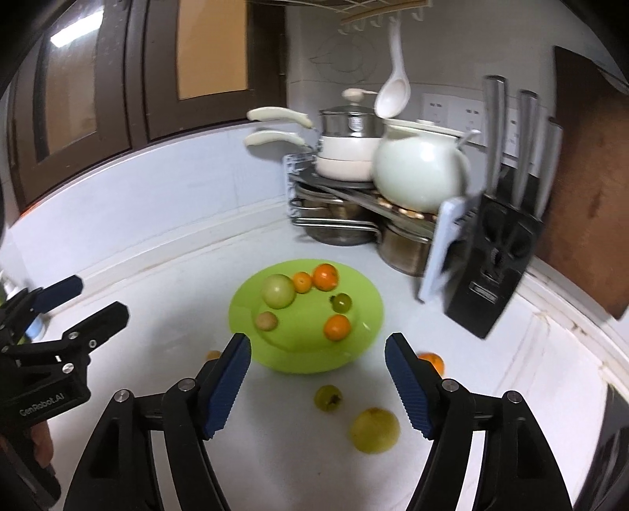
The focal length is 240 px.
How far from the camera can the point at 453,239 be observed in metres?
0.30

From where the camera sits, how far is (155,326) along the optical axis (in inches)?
12.77

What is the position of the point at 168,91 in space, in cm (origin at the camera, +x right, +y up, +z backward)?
(-32.7, 39.2, -34.6)

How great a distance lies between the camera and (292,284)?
347mm

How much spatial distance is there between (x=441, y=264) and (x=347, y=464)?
0.28 metres

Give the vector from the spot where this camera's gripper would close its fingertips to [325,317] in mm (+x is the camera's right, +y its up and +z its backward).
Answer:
(9, -30, -213)

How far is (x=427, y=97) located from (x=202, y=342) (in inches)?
24.19

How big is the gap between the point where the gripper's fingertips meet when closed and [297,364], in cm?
15.9

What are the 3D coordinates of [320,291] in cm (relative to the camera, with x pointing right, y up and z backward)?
(0.4, -3.4, -38.5)

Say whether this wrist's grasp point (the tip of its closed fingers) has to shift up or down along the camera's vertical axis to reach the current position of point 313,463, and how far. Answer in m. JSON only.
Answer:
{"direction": "down", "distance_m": 0.154}

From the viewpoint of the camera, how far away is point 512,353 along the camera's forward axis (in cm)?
26.3

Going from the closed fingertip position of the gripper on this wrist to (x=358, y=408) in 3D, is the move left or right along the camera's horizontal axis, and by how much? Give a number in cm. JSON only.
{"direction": "right", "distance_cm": 4.3}

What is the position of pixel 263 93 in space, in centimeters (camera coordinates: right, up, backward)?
(-13.6, 44.0, -47.4)

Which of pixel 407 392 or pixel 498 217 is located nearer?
pixel 407 392

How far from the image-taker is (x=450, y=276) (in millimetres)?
377

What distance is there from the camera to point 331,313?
0.35 m

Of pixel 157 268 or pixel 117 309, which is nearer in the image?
pixel 117 309

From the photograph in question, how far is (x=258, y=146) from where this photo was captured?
48.7cm

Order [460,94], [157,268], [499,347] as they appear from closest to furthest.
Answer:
[499,347] → [460,94] → [157,268]

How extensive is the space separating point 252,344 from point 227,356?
0.21 m

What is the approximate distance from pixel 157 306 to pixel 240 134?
1.276 ft

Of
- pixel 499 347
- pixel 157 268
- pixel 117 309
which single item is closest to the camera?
pixel 117 309

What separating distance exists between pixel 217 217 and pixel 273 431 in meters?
0.46

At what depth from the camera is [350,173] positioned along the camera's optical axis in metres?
0.42

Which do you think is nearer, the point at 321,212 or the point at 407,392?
the point at 407,392

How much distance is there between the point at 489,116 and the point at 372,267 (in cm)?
33.2

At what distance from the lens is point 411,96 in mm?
400
